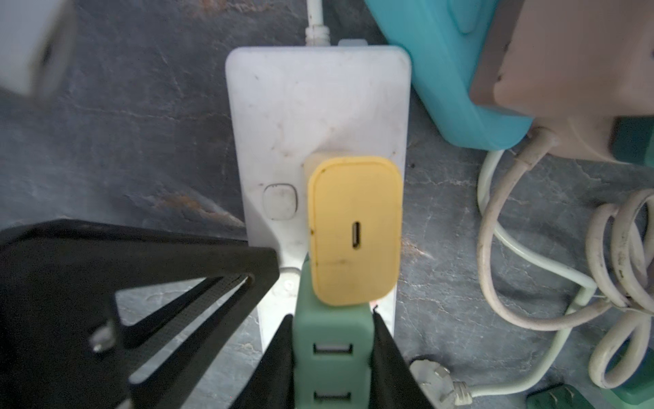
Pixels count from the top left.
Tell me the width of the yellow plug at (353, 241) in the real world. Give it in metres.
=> Just about 0.028 metres.
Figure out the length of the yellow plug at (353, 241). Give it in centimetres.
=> About 4.3 centimetres, I think.
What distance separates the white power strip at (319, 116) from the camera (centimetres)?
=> Roughly 9.9 centimetres from the viewpoint.
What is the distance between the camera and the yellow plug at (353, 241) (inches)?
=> 2.8 inches from the camera.
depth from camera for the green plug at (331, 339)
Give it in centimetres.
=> It's about 7.3 centimetres away.
